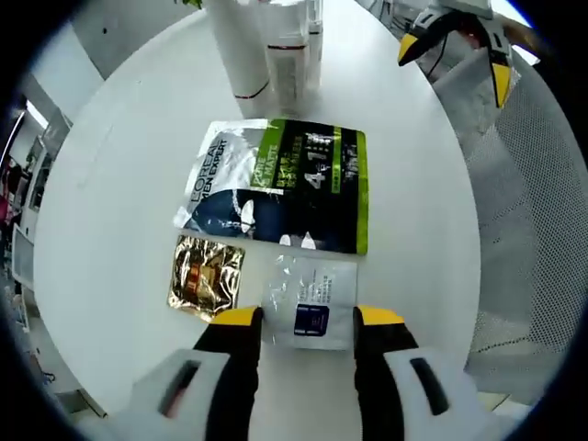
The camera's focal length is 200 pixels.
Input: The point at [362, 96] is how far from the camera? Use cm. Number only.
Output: 18.7
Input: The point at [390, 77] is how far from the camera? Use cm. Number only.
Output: 20.4
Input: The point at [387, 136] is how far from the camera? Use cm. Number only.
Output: 17.0
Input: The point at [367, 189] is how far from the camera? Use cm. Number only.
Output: 15.3
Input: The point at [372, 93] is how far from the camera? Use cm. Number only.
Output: 19.0
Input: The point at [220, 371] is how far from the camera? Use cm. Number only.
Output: 4.8
